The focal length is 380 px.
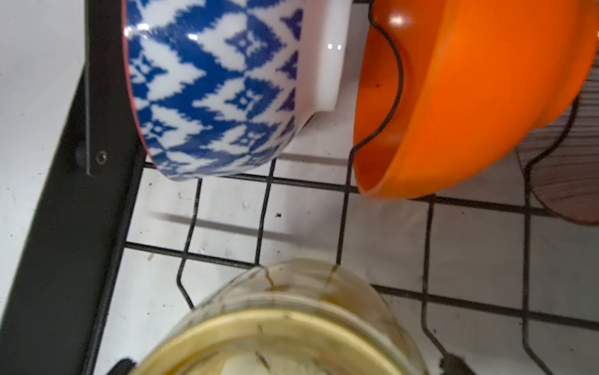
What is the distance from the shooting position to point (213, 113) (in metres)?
0.109

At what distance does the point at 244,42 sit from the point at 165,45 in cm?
2.1

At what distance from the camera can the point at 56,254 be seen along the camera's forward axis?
0.147 m

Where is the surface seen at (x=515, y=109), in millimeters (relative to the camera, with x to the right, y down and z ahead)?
(55, -19, 97)

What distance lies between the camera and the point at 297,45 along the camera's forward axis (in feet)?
0.366

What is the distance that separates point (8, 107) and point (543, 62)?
0.295 meters

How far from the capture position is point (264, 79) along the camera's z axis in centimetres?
10.8

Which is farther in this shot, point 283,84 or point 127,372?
point 283,84

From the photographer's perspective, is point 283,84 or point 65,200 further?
point 65,200

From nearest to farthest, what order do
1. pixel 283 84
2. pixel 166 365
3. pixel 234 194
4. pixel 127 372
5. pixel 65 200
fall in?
1. pixel 166 365
2. pixel 127 372
3. pixel 283 84
4. pixel 65 200
5. pixel 234 194

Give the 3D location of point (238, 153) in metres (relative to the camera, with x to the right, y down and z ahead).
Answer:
(-0.020, -0.011, 0.126)

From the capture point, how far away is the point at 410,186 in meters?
0.112

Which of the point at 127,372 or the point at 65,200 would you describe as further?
the point at 65,200

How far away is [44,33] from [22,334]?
0.661ft

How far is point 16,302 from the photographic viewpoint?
0.135 meters

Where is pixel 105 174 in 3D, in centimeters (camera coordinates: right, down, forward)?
(-8.4, -0.6, 16.4)

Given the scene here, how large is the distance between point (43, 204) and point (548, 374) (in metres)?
0.202

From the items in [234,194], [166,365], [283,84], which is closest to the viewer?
[166,365]

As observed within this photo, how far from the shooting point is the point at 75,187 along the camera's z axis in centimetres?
15.1

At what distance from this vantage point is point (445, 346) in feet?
0.551

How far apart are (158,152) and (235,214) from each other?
83 millimetres

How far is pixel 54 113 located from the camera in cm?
23.6

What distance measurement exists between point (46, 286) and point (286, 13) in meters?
0.129
